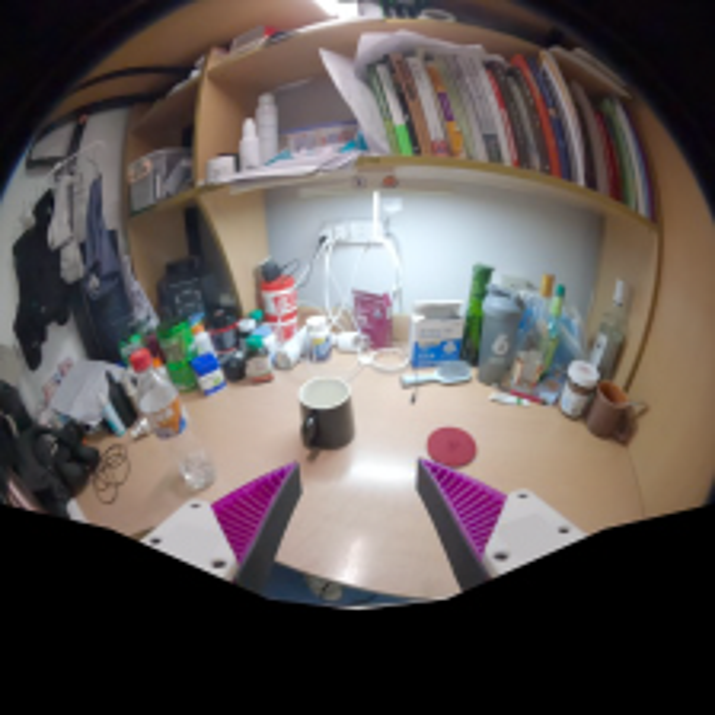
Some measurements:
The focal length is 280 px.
Q1. So is the dark cup @ (327,410) further from the camera than 22 cm, would you say? Reply YES or NO.
A1. YES

Q2. Please report the distance between the lens and the bare wooden desk @ (359,480).
A2. Depth: 42.3 cm.

Q3. Which of the spot at (330,489) and the spot at (384,250) is at the front, depth-wise?
A3. The spot at (330,489).

Q4. How far is the spot at (368,138) from me, looking through this camera?
A4. Its depth is about 37.4 cm.

Q5. From the camera, how far is the spot at (362,215)?
A5. It's about 76.4 cm away.

Q6. need distance the bare wooden desk @ (359,480) to the dark cup @ (327,410)
A6. Somewhere around 12.8 cm.

Q7. Estimate how far from the lens the spot at (170,292) is.
A7. Looks like 66.0 cm.

